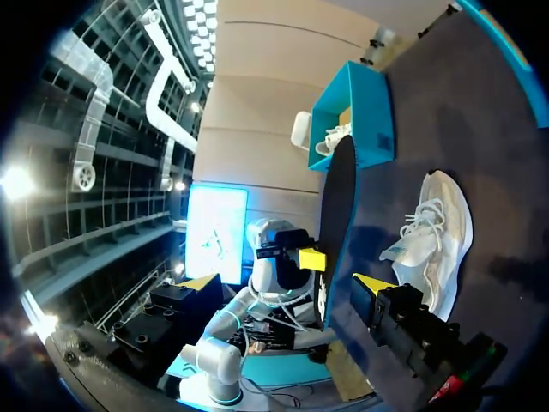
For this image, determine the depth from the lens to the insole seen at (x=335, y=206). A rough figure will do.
Looks like 8 inches.
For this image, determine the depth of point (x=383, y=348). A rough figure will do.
Looks like 13 inches.
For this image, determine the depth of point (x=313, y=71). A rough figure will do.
Looks like 70 inches.
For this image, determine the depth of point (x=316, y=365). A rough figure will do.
Looks like 75 inches.
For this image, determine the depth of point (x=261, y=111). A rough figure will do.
Looks like 76 inches.
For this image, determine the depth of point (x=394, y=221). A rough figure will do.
Looks like 16 inches.
